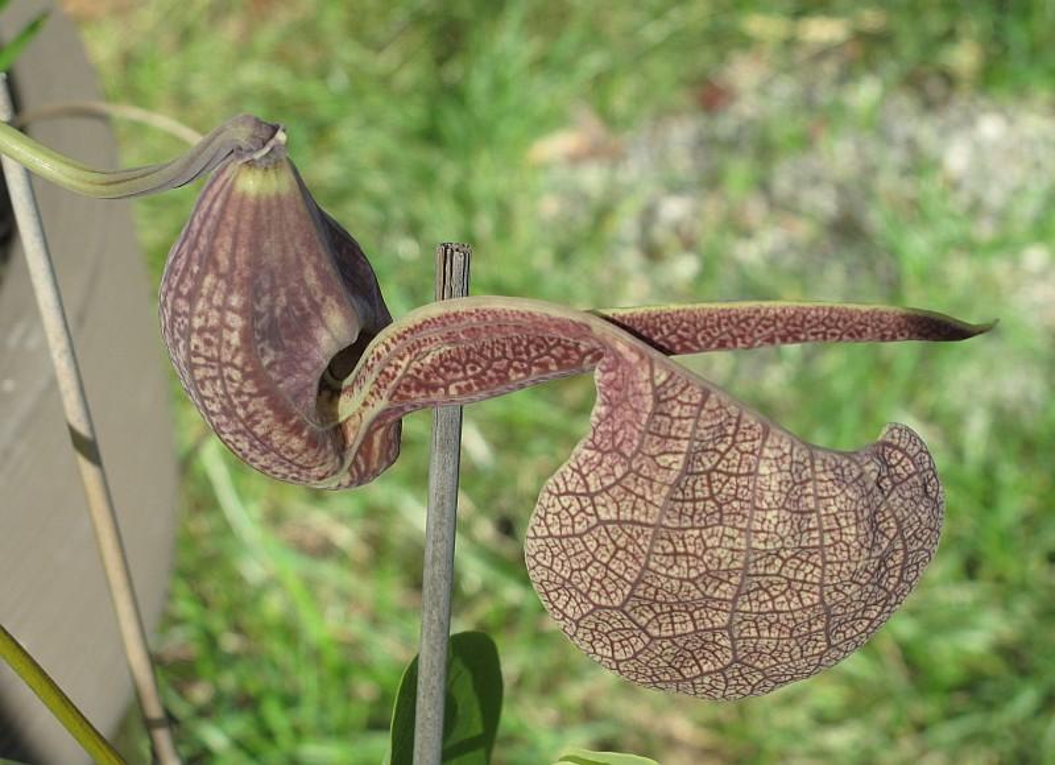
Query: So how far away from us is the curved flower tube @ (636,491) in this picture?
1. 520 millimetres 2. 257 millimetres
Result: 2
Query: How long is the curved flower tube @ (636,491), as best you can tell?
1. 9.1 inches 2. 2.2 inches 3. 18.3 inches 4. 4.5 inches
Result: 4
